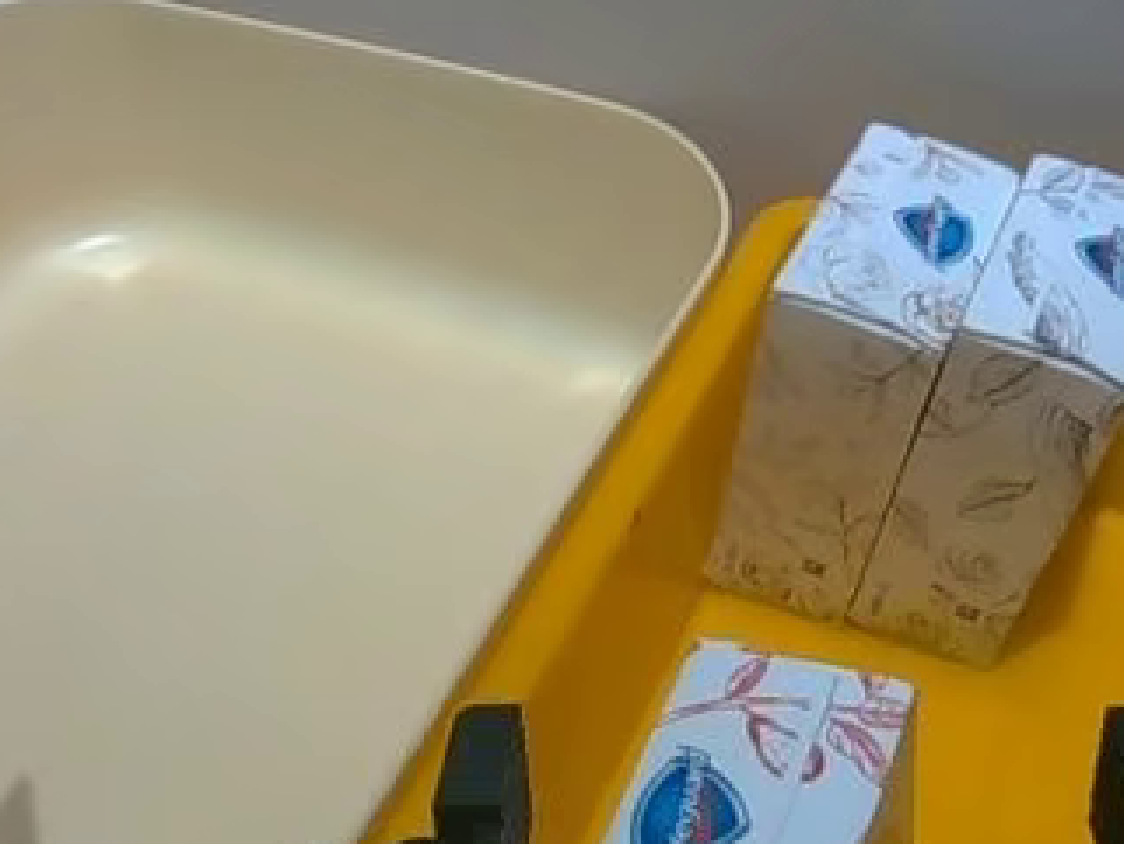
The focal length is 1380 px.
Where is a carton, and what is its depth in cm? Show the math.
Pixel: (1041, 379)
Edges: (943, 378), (1106, 451)
Span in pixels = √((1106 - 943)² + (451 - 378)²) = 179 px
Physical span ≈ 3.4 cm
Distance from the camera = focal length × physical span / span in pixels = 1380 × 3.4 / 179 = 26.2 cm
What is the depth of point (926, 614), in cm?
31.3
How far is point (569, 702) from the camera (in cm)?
26.1
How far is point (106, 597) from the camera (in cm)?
34.1
